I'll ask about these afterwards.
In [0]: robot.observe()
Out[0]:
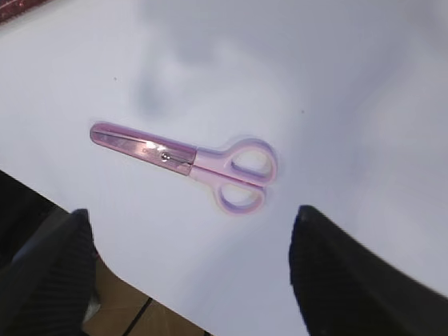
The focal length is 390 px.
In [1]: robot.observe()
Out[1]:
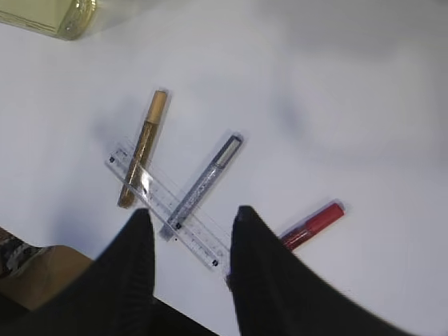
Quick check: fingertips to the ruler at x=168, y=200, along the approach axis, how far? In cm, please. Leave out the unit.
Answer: 24.4
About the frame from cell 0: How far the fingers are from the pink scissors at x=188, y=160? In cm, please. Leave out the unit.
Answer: 13.2
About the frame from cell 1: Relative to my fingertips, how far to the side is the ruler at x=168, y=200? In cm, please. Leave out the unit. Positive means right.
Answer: -1.8
